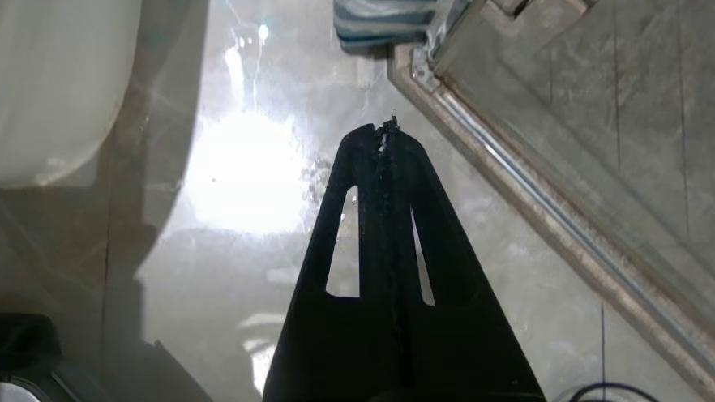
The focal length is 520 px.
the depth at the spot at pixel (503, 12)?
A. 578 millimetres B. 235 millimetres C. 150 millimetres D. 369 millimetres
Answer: D.
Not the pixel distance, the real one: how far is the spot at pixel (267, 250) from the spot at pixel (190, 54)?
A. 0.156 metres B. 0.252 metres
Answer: B.
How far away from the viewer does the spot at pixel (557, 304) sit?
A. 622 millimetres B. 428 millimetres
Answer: A.
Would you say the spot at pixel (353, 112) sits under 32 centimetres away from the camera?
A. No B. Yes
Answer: A.
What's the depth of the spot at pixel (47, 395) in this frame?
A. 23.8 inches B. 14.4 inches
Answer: B.
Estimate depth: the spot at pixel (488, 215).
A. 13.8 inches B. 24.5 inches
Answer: B.
